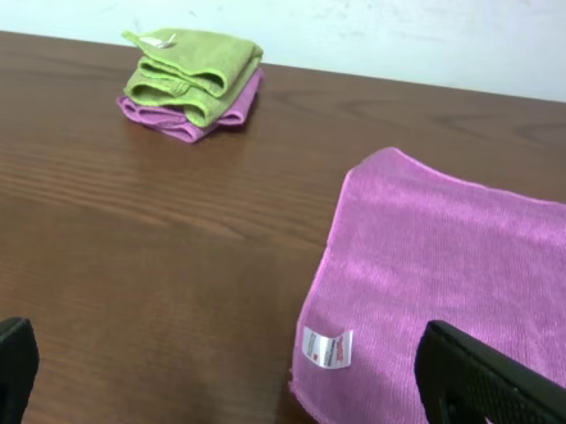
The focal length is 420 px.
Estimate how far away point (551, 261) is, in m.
0.327
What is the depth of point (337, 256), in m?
0.320
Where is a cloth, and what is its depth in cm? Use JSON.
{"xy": [469, 255], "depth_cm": 32.9}
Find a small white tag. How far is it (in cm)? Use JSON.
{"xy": [327, 351], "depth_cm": 25.9}
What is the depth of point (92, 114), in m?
0.468
